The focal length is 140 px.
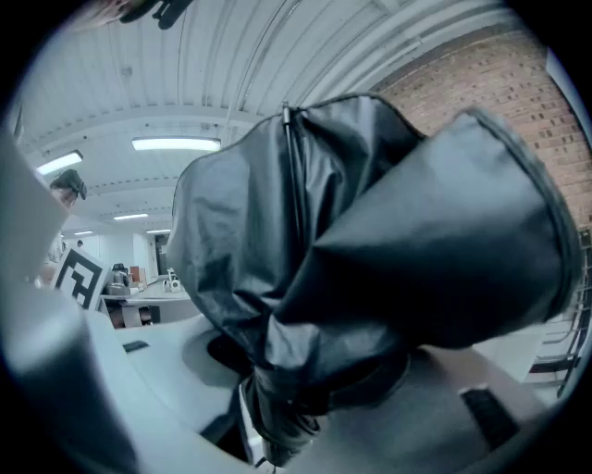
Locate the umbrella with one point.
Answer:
(371, 268)

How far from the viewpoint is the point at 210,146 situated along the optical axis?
1482 mm
